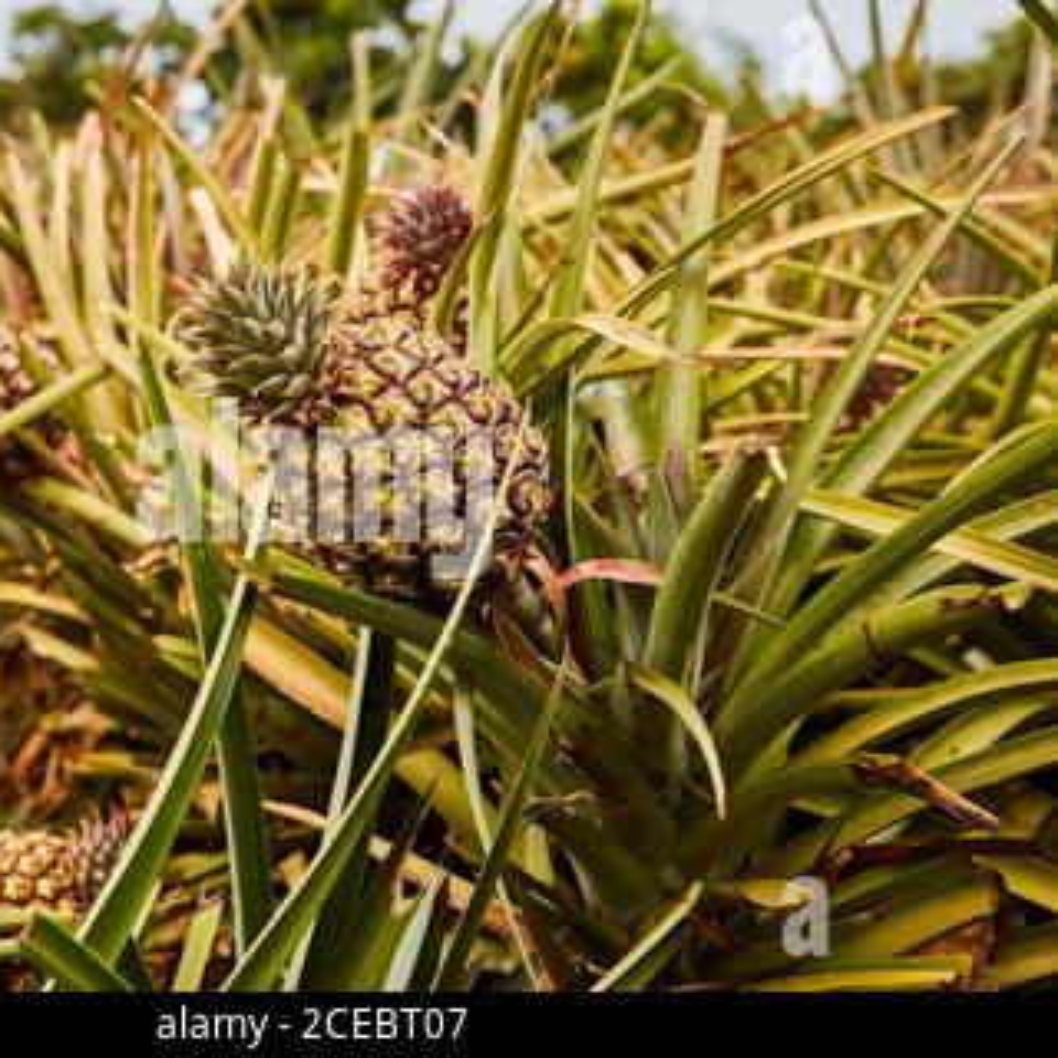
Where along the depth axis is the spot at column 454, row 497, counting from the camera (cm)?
About 138.7 cm

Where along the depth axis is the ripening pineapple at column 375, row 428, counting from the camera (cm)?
About 138.9 cm

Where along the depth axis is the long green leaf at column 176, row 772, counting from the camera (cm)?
About 136.1 cm

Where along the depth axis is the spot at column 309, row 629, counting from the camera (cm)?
About 175.6 cm

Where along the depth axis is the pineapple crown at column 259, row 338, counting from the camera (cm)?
About 138.1 cm

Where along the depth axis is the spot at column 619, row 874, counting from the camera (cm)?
About 156.3 cm

